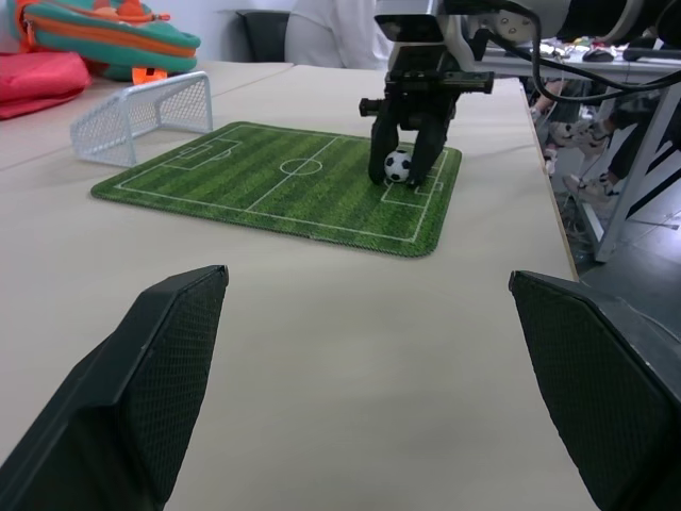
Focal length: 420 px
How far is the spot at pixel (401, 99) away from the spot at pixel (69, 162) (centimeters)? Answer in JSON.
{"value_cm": 27.0}
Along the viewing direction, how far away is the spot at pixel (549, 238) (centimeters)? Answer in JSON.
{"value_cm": 24.2}
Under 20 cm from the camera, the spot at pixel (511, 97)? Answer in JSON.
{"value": false}
